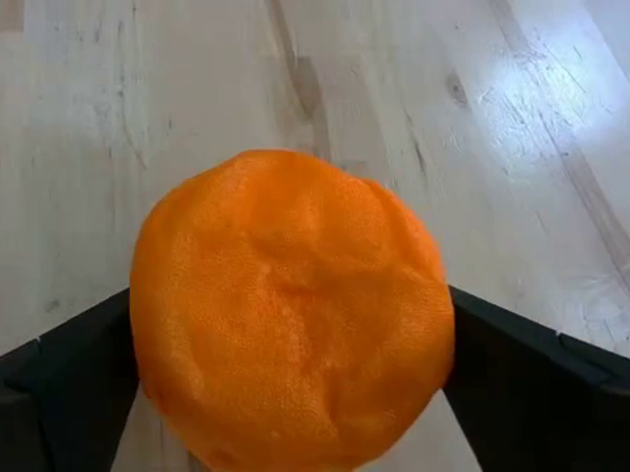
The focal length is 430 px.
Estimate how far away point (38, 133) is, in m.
0.146
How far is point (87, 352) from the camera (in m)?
0.072
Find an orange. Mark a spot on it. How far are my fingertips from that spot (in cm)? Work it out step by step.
Where the fingertips would meet: pixel (295, 304), depth ≈ 10.9 cm
Orange: pixel (289, 308), depth ≈ 8.2 cm
Forward = object depth - fingertip depth = 8.2 - 10.9 = -2.7 cm
Right of the fingertips ≈ -0.4 cm
Down from the fingertips ≈ -0.4 cm
Straight-line distance = √(forward² + right² + down²) = √((-2.7)² + (-0.4)² + (-0.4)²) = 2.8 cm
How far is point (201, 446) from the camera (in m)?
0.078
